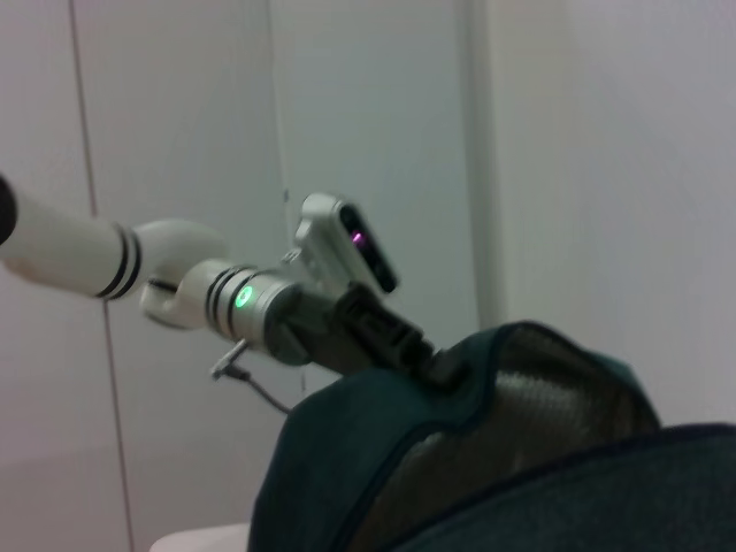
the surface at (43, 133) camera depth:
139 centimeters
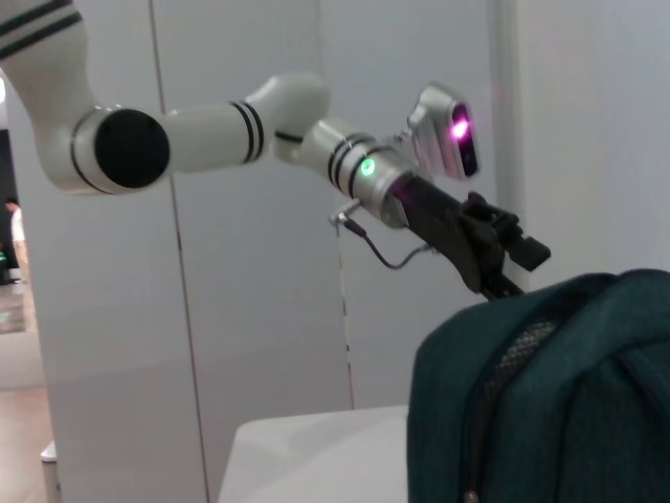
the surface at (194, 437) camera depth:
176 centimeters
